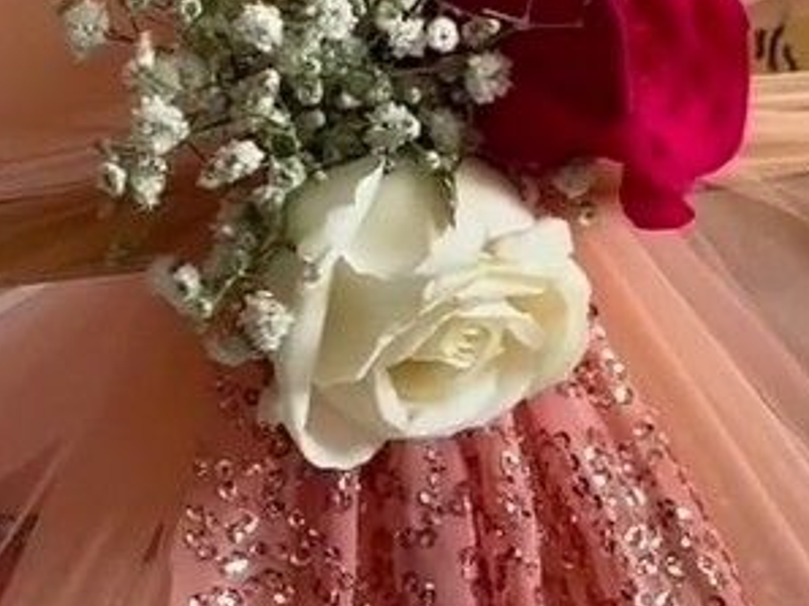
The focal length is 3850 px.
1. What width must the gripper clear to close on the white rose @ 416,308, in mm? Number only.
59
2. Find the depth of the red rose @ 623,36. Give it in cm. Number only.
66.3
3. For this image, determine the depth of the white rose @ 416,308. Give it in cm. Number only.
66.6
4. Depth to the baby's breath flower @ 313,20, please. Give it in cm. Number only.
66.3
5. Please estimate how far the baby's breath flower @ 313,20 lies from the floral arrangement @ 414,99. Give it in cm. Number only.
2.7
